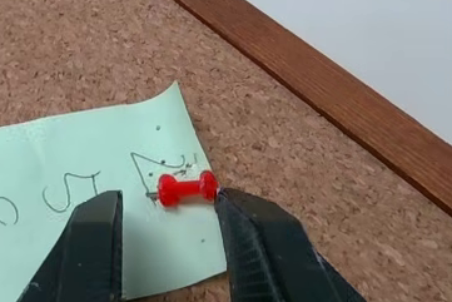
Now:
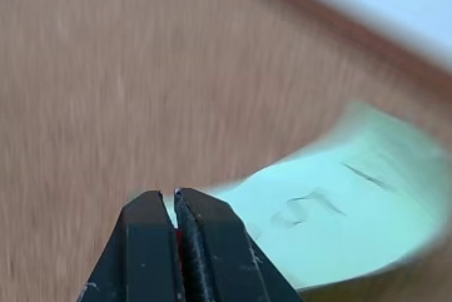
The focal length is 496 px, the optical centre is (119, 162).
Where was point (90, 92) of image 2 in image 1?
out of view
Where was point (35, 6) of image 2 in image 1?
out of view
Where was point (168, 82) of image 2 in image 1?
out of view
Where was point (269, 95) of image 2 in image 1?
[67, 34]
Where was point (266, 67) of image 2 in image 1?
[68, 4]
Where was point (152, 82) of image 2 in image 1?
out of view
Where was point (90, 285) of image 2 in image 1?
on the gripper
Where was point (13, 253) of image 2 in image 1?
out of view
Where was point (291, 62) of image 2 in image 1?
[94, 0]
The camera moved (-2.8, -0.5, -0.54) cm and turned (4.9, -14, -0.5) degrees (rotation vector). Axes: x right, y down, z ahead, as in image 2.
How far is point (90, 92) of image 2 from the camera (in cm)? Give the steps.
Match in image 1: out of view, so can't triangulate
Depth ~ 18.2 cm
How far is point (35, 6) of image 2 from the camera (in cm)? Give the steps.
Match in image 1: out of view, so can't triangulate
Depth ~ 23.3 cm
